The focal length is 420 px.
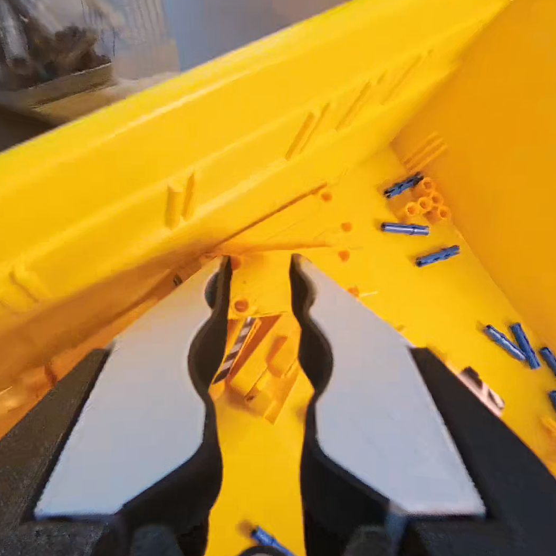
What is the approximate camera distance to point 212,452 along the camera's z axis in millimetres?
70

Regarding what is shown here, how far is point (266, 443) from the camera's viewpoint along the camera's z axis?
0.538 ft

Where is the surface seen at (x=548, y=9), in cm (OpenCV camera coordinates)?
(9.2, -9.1, 15.5)

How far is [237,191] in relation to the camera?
0.450 ft

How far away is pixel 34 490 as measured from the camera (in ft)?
0.20

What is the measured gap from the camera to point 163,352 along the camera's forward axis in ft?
0.30

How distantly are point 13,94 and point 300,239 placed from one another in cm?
11.5

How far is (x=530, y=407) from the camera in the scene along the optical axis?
8.03 inches

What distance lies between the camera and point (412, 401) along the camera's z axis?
8.1 centimetres

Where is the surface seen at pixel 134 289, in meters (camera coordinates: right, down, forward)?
(-0.050, 0.005, 0.147)

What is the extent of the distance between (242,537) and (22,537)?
117mm

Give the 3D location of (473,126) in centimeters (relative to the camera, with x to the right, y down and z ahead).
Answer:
(8.5, -6.5, 19.3)

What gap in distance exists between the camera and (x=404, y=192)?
217mm

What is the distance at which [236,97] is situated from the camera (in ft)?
0.32
